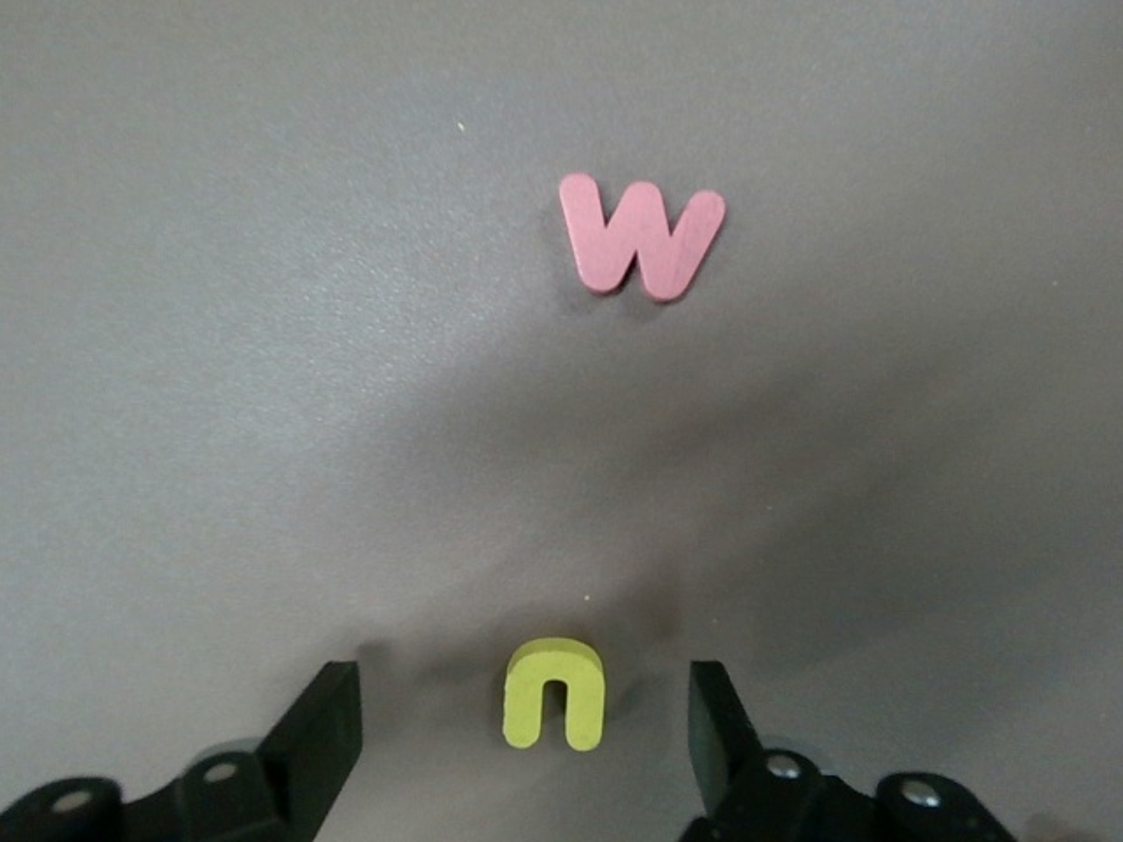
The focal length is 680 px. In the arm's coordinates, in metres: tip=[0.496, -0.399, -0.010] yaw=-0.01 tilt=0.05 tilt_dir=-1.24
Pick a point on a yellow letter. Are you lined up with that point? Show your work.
Yellow letter: at (551, 658)
Going straight down, the gripper lands at: (524, 685)
Offset right in the image ≈ 0.007 m
Offset up in the image ≈ 0.012 m
Image right, in the arm's axes = (cos(yaw), sin(yaw)) = (cos(-0.01), sin(-0.01)) = (1.000, -0.010)
Image up, in the arm's axes = (-sin(yaw), cos(yaw)) = (0.010, 1.000)
Move = offset right × image right + offset up × image up = 0.007 × (1.000, -0.010) + 0.012 × (0.010, 1.000) = (0.007, 0.012) m
New position = tip + move = (0.496, -0.399) + (0.007, 0.012) = (0.503, -0.387) m
Distance to move = √(0.007² + 0.012²) = 0.014 m
Lined up (within 0.02 m)? 0.014 < 0.02, so yes
